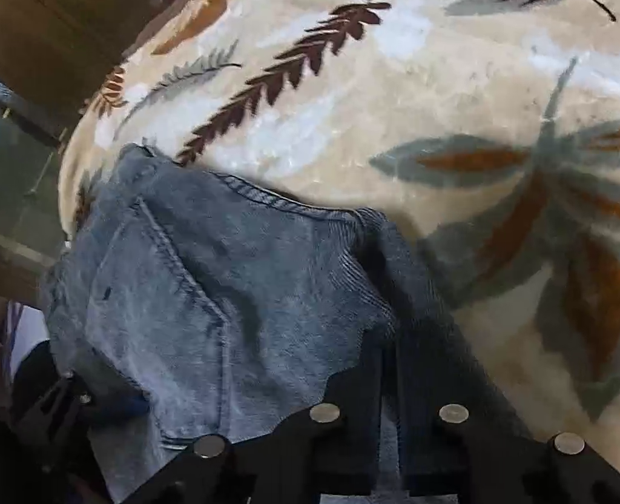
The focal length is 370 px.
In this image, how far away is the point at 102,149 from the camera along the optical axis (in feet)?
1.49

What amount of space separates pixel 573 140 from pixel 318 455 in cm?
15.9

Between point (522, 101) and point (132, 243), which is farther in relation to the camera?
point (132, 243)

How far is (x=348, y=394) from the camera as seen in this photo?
3.52 inches

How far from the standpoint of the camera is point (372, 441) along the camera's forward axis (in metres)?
0.07

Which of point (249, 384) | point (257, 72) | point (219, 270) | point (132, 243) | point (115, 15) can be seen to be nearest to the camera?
point (249, 384)

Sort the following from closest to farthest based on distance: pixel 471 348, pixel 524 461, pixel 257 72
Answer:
pixel 524 461, pixel 471 348, pixel 257 72

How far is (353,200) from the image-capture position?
0.611 feet

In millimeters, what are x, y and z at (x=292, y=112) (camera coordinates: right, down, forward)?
(-14, -92, 238)

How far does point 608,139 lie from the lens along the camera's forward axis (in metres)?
0.12

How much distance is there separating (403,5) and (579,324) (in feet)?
0.78

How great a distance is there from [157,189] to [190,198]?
2.7 centimetres

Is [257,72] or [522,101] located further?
[257,72]

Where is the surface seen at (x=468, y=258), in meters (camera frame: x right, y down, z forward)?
(0.065, 0.003, 0.144)

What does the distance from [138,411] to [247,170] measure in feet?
0.56

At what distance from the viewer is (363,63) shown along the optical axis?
21.7 cm

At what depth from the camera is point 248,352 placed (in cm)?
15.9

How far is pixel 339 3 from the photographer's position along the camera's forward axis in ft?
0.86

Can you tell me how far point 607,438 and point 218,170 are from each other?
27.2 cm

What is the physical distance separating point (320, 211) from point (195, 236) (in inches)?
2.83

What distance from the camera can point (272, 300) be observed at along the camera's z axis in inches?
6.43

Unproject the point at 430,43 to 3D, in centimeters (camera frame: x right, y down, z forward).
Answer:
(6.9, -12.9, 19.4)

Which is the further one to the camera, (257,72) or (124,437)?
(257,72)
